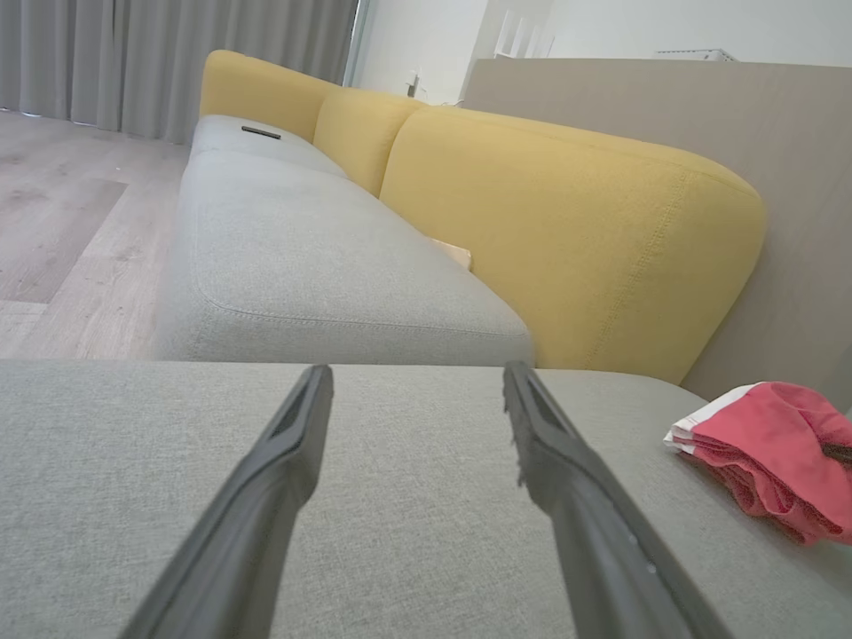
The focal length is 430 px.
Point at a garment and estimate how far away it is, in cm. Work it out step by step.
Location: (770, 444)
Opposite edges: (765, 518), (843, 416)
Span in pixels = sqrt((843 - 765)^2 + (518 - 416)^2) = 128 px
Physical span ≈ 9.8 cm
Depth = focal length * physical span / span in pixels = 430 * 9.8 / 128 = 32.9 cm
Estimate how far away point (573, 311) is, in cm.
74.1
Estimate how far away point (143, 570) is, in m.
0.178
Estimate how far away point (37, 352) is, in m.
0.810
